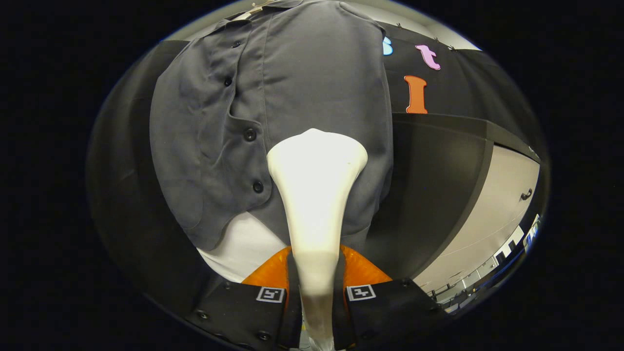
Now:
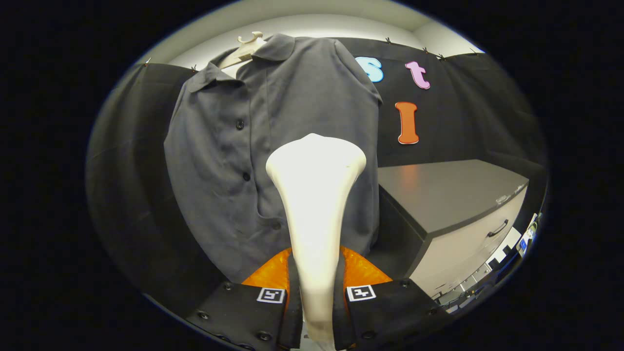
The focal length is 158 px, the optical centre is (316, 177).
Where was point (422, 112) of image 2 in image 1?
[432, 89]
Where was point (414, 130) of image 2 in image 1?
[423, 104]
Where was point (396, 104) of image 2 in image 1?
[405, 77]
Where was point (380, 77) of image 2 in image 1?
[390, 51]
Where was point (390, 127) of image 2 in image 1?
[398, 98]
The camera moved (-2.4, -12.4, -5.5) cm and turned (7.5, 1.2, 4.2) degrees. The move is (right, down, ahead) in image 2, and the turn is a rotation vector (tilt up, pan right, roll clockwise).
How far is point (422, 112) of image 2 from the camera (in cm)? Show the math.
Same point in image 1: (432, 89)
Lens distortion: too large to triangulate
Depth ≈ 80.7 cm
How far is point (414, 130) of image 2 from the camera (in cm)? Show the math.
Same point in image 1: (423, 104)
Lens distortion: too large to triangulate
Depth ≈ 86.1 cm
